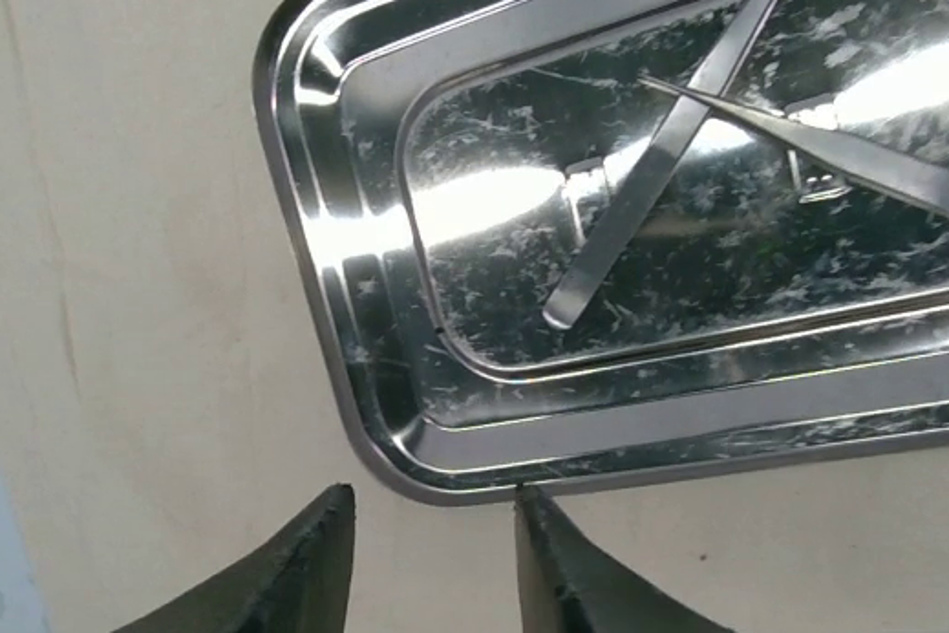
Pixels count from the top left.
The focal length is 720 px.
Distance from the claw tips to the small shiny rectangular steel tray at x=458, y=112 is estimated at 0.119 m.
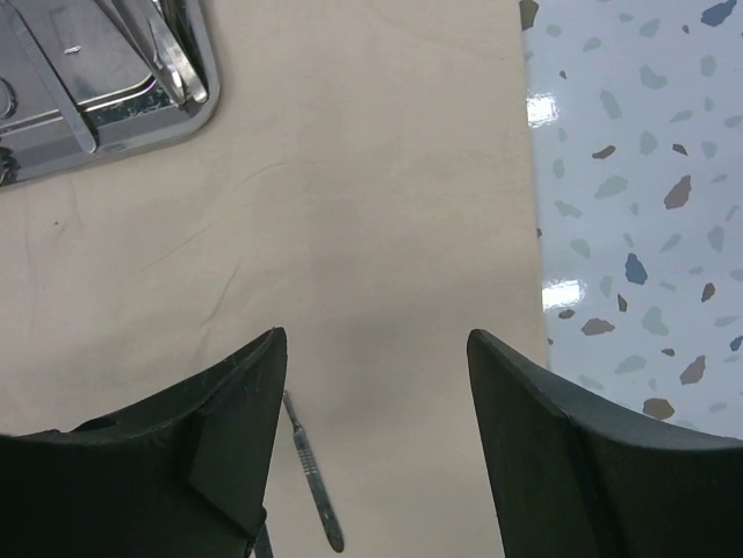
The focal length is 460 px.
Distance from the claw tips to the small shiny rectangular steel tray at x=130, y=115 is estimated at 0.253 m.
